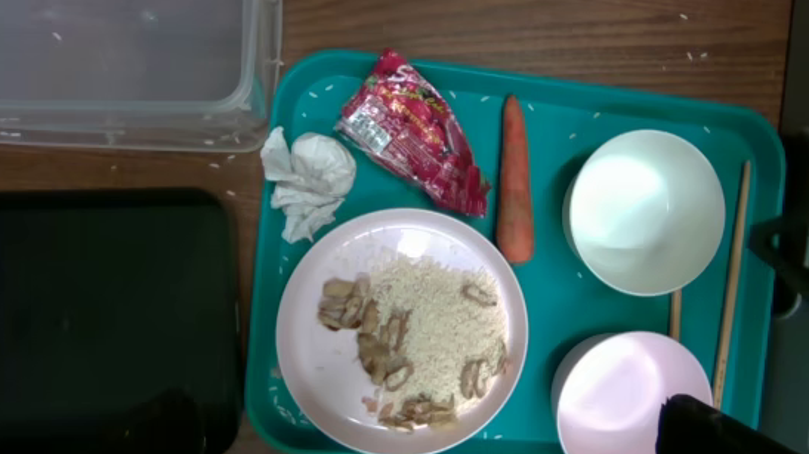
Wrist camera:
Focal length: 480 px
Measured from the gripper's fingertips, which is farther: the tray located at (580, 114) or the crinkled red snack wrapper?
the tray
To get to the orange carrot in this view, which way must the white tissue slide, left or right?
right
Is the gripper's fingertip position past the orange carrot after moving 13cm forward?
no
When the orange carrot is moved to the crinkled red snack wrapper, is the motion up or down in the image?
up
